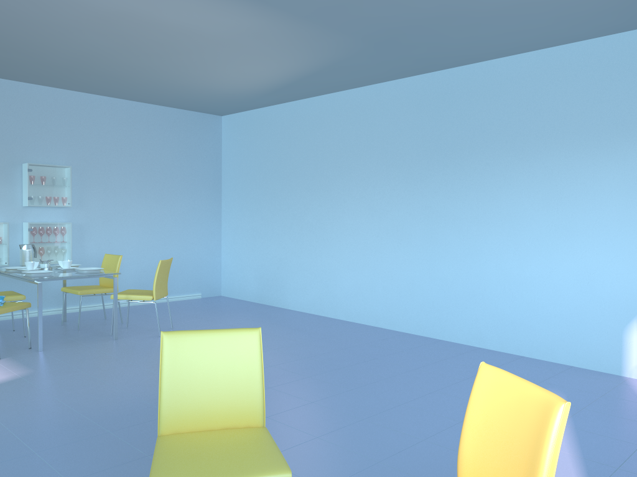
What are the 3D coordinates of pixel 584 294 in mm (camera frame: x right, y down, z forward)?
(1964, 416, 4075)

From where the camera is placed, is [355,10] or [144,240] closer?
[355,10]

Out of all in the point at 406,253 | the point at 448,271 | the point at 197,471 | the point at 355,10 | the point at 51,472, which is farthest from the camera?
the point at 406,253

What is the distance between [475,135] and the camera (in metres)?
4.86

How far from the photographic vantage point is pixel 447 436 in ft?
9.10

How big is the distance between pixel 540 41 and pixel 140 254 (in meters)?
4.99

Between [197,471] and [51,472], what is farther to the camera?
[51,472]

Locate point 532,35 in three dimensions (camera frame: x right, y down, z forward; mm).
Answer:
(1621, -1545, 4184)

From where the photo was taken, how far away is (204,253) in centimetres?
751

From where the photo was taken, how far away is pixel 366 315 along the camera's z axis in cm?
569

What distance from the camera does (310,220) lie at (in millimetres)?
6305

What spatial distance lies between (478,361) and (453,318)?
0.69m

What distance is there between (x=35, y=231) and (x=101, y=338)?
1.65 meters

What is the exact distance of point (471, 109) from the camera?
4920mm

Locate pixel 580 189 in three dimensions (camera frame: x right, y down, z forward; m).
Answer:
(1.99, -0.37, 4.18)

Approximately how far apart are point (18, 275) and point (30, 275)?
0.33 ft

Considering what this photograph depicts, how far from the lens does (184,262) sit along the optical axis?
7281 mm

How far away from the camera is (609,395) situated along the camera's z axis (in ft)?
11.3

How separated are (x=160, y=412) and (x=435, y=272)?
3613 millimetres

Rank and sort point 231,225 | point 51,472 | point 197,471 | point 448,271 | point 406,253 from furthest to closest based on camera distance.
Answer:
point 231,225 > point 406,253 > point 448,271 > point 51,472 > point 197,471

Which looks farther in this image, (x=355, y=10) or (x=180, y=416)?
(x=355, y=10)

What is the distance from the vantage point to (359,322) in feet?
18.9

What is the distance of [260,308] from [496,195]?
10.4 feet
